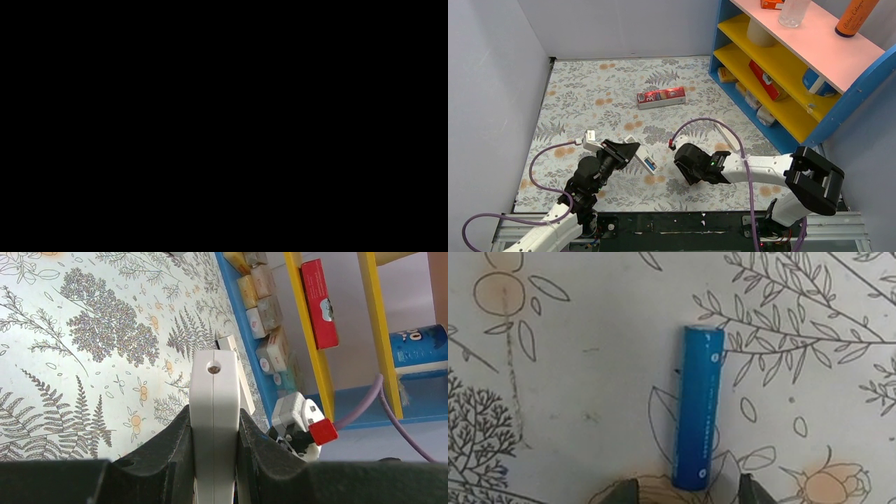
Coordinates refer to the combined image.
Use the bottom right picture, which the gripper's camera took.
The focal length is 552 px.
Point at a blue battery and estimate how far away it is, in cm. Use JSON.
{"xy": [699, 405], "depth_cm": 14.3}
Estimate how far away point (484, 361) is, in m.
0.143
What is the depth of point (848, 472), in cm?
15.8
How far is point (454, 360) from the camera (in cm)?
14.3
